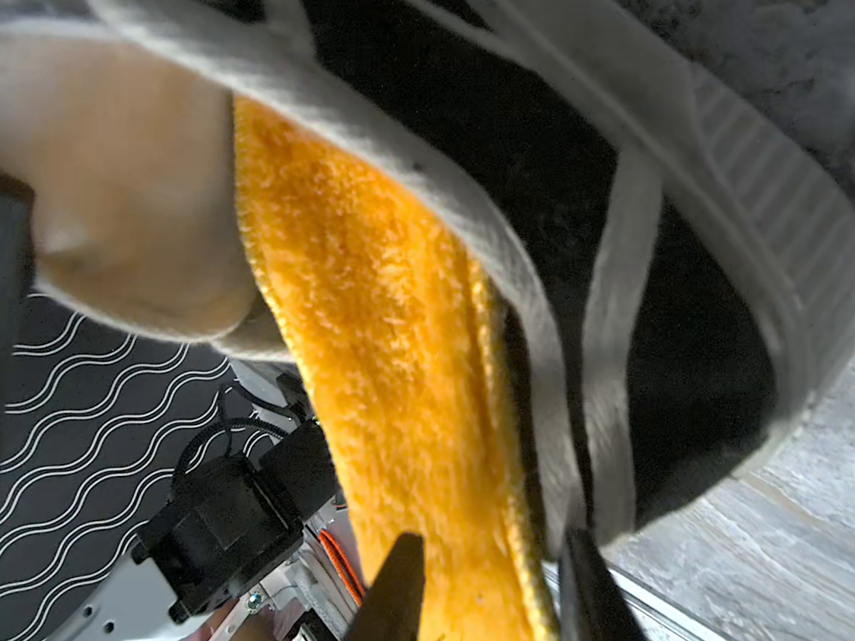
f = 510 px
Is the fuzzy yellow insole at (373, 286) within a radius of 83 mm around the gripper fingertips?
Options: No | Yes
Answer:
Yes
